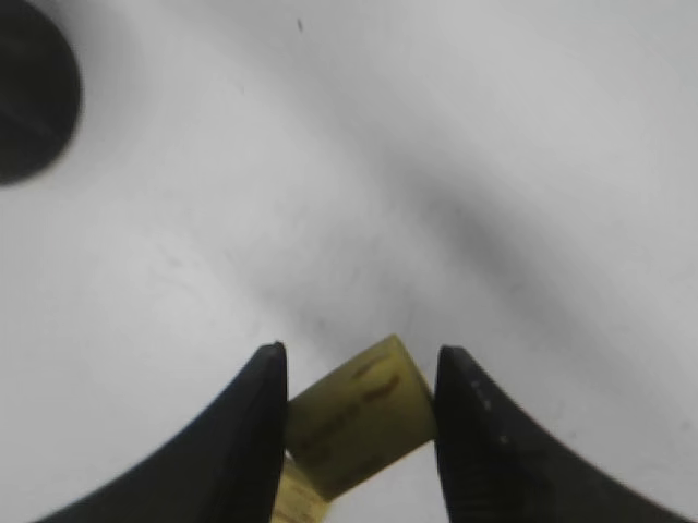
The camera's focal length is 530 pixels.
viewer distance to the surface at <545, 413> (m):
0.225
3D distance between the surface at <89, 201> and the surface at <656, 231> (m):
0.230
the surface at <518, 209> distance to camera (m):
0.218
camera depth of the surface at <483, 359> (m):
0.224
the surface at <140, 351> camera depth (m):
0.225
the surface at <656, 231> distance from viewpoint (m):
0.219
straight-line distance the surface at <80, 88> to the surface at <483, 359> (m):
0.197
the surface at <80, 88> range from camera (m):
0.216
